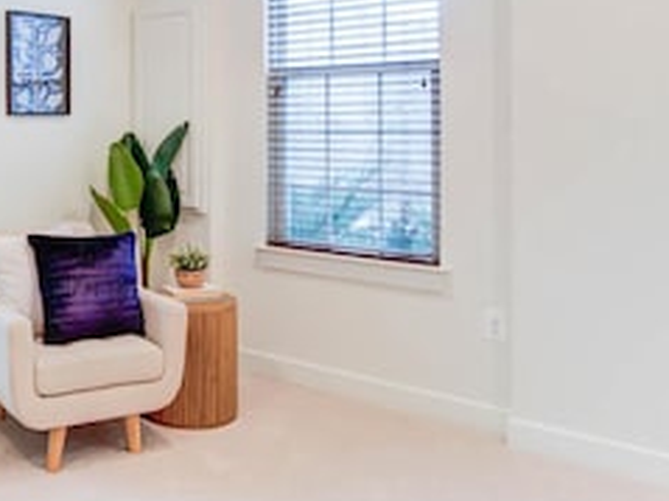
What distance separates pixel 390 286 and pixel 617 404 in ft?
3.26

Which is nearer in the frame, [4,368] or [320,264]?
[4,368]

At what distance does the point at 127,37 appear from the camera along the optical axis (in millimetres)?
4337

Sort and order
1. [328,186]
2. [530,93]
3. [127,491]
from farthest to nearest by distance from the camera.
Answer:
[328,186]
[530,93]
[127,491]

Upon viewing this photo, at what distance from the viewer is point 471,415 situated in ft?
12.4

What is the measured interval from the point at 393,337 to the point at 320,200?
723 millimetres

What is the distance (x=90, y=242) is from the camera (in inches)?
130

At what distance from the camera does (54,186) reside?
4015 millimetres

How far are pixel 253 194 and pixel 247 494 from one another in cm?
172

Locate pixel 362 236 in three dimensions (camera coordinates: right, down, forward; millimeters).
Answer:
(100, -79, 4007)

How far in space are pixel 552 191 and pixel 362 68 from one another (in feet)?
3.35

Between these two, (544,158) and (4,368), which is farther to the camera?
(544,158)

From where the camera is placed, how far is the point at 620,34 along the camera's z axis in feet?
10.6

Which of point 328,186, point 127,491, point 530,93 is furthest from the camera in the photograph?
point 328,186

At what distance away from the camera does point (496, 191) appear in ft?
12.0

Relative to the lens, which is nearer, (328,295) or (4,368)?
(4,368)

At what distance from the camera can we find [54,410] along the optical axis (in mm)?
2938

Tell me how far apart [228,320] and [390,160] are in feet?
3.47

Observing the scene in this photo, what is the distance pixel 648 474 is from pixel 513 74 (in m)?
1.52

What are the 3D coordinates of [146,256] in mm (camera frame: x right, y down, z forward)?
(-987, 30, 4223)

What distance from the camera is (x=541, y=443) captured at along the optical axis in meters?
3.55

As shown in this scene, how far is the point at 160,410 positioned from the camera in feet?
11.1

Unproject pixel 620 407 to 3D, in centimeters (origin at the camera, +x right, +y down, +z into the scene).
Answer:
(98, 54, 340)
